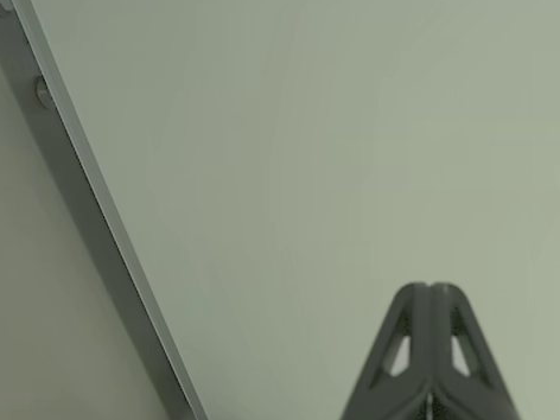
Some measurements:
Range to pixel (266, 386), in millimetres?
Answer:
The depth is 830 millimetres.
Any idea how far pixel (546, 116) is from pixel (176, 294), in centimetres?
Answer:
approx 50.2 centimetres
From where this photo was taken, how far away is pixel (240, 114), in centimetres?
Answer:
Roughly 63.1 centimetres from the viewpoint.
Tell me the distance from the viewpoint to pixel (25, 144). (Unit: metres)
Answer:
Approximately 0.736 metres.
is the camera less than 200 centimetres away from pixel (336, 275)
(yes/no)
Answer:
yes
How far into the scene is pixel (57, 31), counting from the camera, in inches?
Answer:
25.3 inches.
